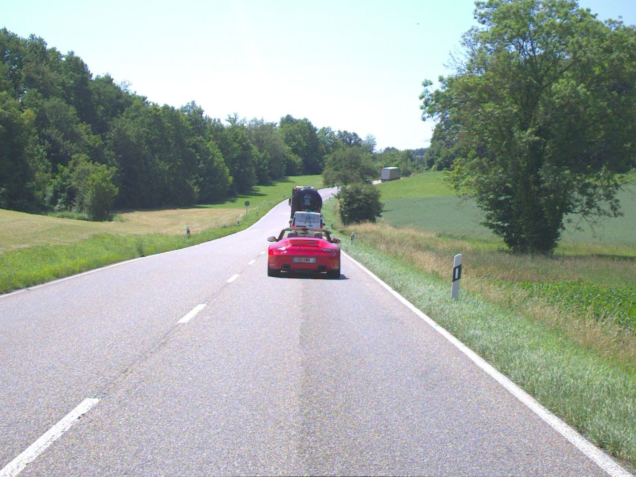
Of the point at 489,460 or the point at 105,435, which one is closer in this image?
the point at 489,460

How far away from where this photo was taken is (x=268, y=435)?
9522 mm

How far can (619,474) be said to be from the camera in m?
8.28

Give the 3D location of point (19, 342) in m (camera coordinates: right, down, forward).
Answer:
(-3.47, 1.20, 15.85)

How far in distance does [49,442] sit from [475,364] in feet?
20.9

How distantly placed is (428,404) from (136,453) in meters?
3.34

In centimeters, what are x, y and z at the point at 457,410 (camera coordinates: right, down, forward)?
(111, 137, 1090)

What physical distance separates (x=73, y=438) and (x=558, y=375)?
506 cm

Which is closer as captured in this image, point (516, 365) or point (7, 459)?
point (7, 459)

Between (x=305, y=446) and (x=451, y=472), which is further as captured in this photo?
(x=305, y=446)

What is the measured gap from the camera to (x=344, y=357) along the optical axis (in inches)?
584

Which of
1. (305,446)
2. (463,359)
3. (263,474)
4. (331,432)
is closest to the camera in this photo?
(263,474)

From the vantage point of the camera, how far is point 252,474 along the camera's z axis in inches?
320

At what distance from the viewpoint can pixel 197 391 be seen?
11.9 meters

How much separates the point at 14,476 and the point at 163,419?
2.39 metres

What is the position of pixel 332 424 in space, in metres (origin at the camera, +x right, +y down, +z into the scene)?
(0.11, 1.38, 10.19)

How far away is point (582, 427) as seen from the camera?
33.3 ft

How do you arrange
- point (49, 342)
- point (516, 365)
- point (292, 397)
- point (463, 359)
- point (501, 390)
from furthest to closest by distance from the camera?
1. point (49, 342)
2. point (463, 359)
3. point (516, 365)
4. point (501, 390)
5. point (292, 397)

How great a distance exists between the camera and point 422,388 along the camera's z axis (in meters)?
12.4

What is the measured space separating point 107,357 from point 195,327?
4.07 metres

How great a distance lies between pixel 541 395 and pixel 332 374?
2.25 meters

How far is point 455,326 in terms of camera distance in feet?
63.5

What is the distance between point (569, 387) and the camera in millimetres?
11353
